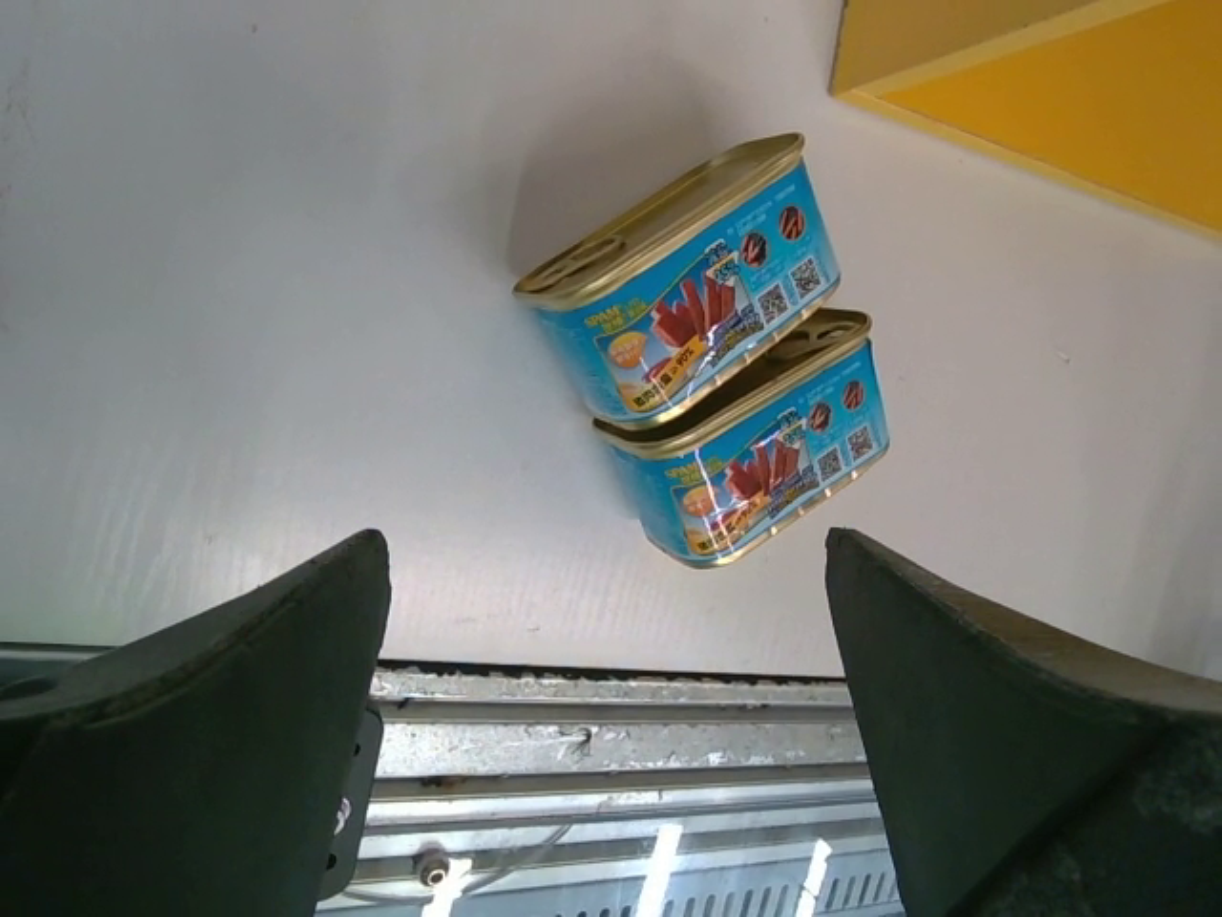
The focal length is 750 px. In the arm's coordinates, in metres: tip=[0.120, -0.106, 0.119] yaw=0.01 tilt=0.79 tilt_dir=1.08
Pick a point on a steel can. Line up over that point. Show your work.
Steel can: at (680, 291)
Going straight down, the gripper lands at: (461, 454)
Error right in the picture: about 0.055 m
Error up in the picture: about 0.052 m
Picture right, in the arm's axes = (cos(yaw), sin(yaw)) = (cos(0.01), sin(0.01)) = (1.000, 0.010)
Picture up, in the arm's axes = (-sin(yaw), cos(yaw)) = (-0.010, 1.000)
Move = error right * picture right + error up * picture up = 0.055 * (1.000, 0.010) + 0.052 * (-0.010, 1.000) = (0.054, 0.053) m
New position = tip + move = (0.120, -0.106) + (0.054, 0.053) = (0.174, -0.053) m
Distance to move = sqrt(0.054^2 + 0.053^2) = 0.076 m
Lined up before the move (within 0.02 m)? 0.076 >= 0.02, so no
